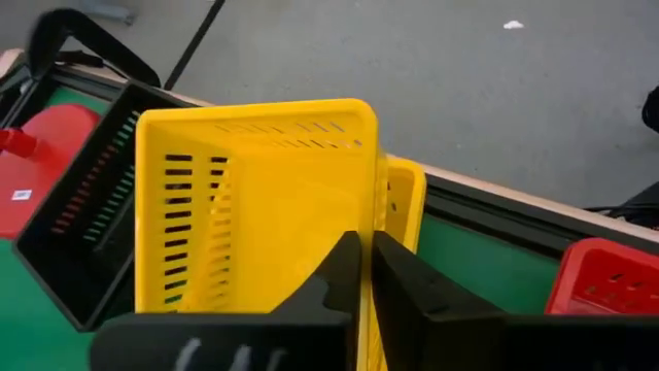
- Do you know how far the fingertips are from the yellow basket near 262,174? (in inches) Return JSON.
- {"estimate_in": 2.7}
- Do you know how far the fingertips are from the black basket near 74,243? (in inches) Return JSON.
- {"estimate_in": 10.3}
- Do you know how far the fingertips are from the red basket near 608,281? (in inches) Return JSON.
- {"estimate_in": 4.3}
